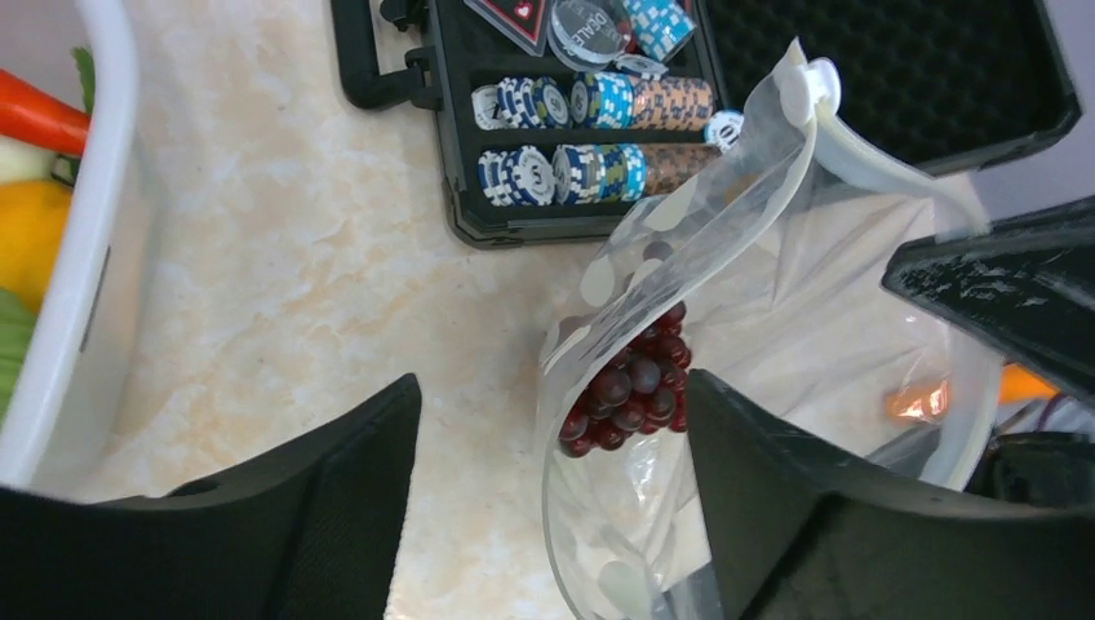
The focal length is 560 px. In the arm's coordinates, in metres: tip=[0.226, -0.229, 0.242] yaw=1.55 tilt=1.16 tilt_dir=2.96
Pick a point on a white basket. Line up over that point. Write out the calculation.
White basket: pixel (74, 328)
Where the gripper would land: (434, 428)
Error right in the image ≈ -0.140 m
Error up in the image ≈ 0.021 m
Image right, in the arm's axes = (cos(yaw), sin(yaw)) = (cos(1.55), sin(1.55)) = (0.021, 1.000)
Image up, in the arm's axes = (-sin(yaw), cos(yaw)) = (-1.000, 0.021)
Move = error right × image right + error up × image up = -0.140 × (0.021, 1.000) + 0.021 × (-1.000, 0.021) = (-0.024, -0.140) m
Target = tip + move = (0.226, -0.229) + (-0.024, -0.140) = (0.202, -0.369) m
Distance to move = √((-0.024)² + (-0.140)²) = 0.142 m
Lined up before the move (within 0.02 m)? 0.142 ≥ 0.02, so no
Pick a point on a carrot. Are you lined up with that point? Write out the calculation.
Carrot: pixel (47, 123)
Where the gripper would land: (434, 428)
Error right in the image ≈ -0.192 m
Error up in the image ≈ 0.125 m
Image right, in the arm's axes = (cos(yaw), sin(yaw)) = (cos(1.55), sin(1.55)) = (0.021, 1.000)
Image up, in the arm's axes = (-sin(yaw), cos(yaw)) = (-1.000, 0.021)
Move = error right × image right + error up × image up = -0.192 × (0.021, 1.000) + 0.125 × (-1.000, 0.021) = (-0.129, -0.189) m
Target = tip + move = (0.226, -0.229) + (-0.129, -0.189) = (0.097, -0.418) m
Distance to move = √((-0.129)² + (-0.189)²) = 0.229 m
Lined up (within 0.02 m)? 0.229 ≥ 0.02, so no
